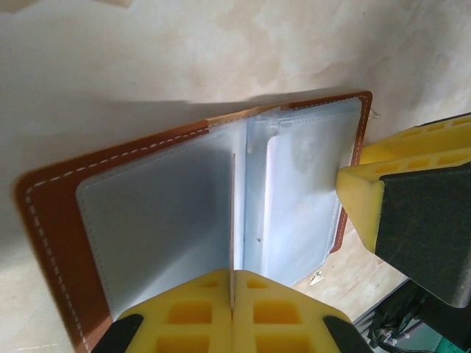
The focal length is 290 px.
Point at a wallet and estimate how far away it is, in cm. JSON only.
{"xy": [129, 220], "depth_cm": 10.1}
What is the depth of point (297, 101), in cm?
12.6
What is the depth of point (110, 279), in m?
0.106
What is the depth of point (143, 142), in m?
0.095
